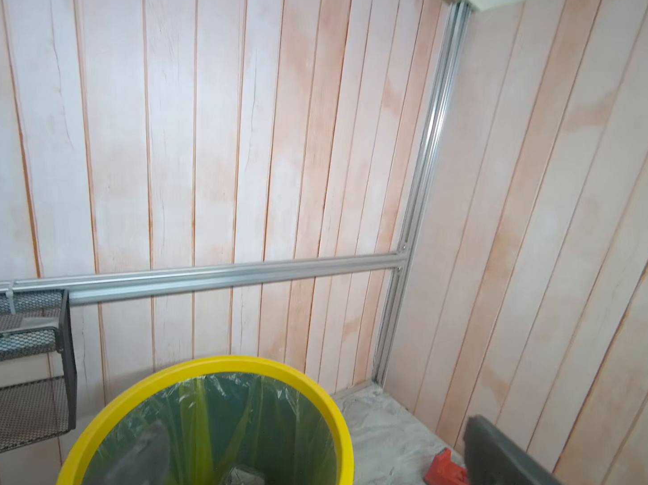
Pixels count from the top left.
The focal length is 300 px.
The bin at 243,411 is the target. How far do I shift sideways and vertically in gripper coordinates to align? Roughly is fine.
10 centimetres to the left / 29 centimetres down

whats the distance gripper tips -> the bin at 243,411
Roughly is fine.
roughly 39 centimetres

